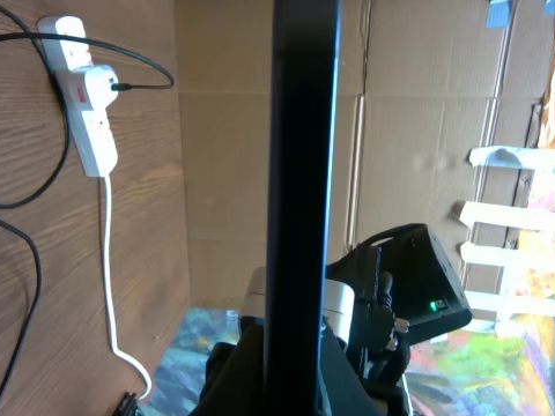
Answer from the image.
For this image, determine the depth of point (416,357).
108.9 cm from the camera.
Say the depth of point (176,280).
Point (176,280) sits about 94.5 cm away.
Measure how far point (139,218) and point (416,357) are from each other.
The distance is about 87.0 cm.
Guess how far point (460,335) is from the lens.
Somewhere near 105.7 cm.
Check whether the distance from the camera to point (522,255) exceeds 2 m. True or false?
False
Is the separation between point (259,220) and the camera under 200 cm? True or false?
True
